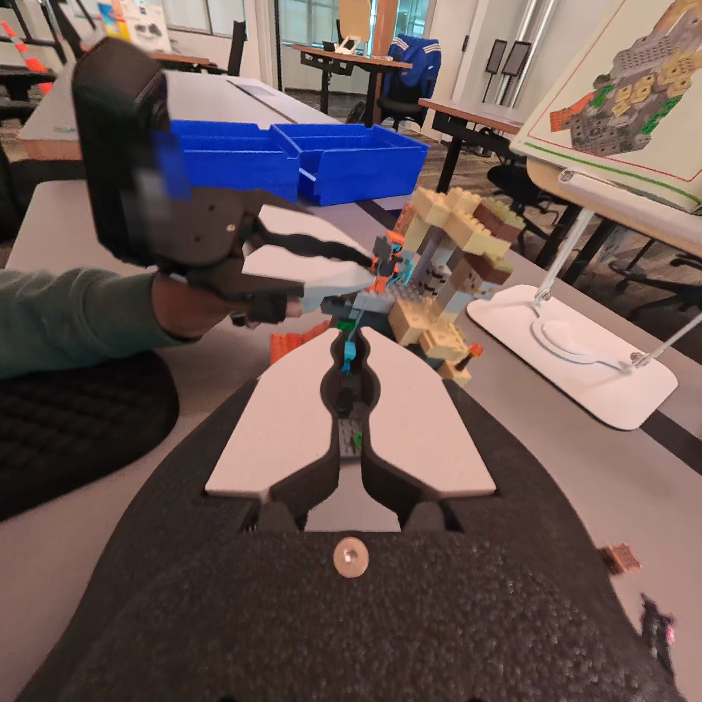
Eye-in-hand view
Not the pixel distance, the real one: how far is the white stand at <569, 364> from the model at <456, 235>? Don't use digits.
Twenty-seven centimetres.
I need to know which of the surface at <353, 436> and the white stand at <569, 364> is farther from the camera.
The white stand at <569, 364>.
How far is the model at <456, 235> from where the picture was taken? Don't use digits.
Nineteen centimetres.
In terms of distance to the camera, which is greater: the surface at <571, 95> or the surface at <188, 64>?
The surface at <188, 64>.
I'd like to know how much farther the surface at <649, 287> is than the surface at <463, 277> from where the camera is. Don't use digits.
One hundred eighty-three centimetres.
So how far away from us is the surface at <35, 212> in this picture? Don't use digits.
Forty-seven centimetres.
